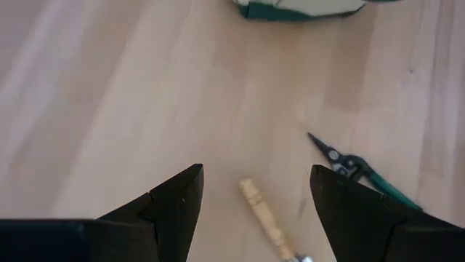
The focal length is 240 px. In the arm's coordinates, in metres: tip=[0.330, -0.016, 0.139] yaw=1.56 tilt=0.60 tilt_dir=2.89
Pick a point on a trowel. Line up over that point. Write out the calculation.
Trowel: at (269, 225)
Spot straight below the gripper: (221, 183)
Error right in the image ≈ 0.054 m
Error up in the image ≈ -0.047 m
Image right, in the arm's axes = (cos(yaw), sin(yaw)) = (cos(1.56), sin(1.56)) = (0.011, 1.000)
Image up, in the arm's axes = (-sin(yaw), cos(yaw)) = (-1.000, 0.011)
Move = error right × image right + error up × image up = 0.054 × (0.011, 1.000) + (-0.047) × (-1.000, 0.011) = (0.048, 0.053) m
Target = tip + move = (0.330, -0.016) + (0.048, 0.053) = (0.378, 0.037) m
Length of the move = √(0.048² + 0.053²) = 0.072 m
Lined up before moving (within 0.02 m)? 0.072 ≥ 0.02, so no
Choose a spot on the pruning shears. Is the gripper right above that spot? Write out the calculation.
Pruning shears: at (357, 171)
Spot straight below the gripper: (221, 183)
Error right in the image ≈ 0.163 m
Error up in the image ≈ 0.013 m
Image right, in the arm's axes = (cos(yaw), sin(yaw)) = (cos(1.56), sin(1.56)) = (0.011, 1.000)
Image up, in the arm's axes = (-sin(yaw), cos(yaw)) = (-1.000, 0.011)
Move = error right × image right + error up × image up = 0.163 × (0.011, 1.000) + 0.013 × (-1.000, 0.011) = (-0.011, 0.163) m
Target = tip + move = (0.330, -0.016) + (-0.011, 0.163) = (0.319, 0.147) m
Length of the move = √((-0.011)² + 0.163²) = 0.163 m
Lined up (within 0.02 m)? 0.163 ≥ 0.02, so no
